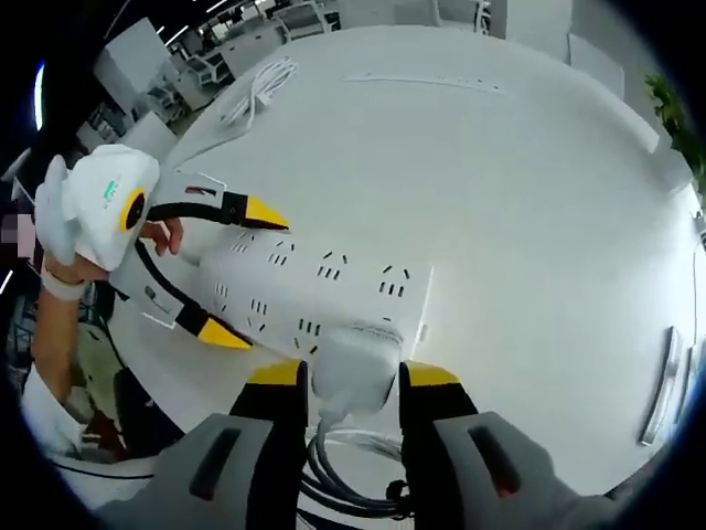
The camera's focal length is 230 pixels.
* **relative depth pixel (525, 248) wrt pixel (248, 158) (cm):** -11.8
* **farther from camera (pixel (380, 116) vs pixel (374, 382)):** pixel (380, 116)
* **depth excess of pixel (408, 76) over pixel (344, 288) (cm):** 13.5
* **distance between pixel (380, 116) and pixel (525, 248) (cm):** 23.1
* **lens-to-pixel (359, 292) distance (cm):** 15.3
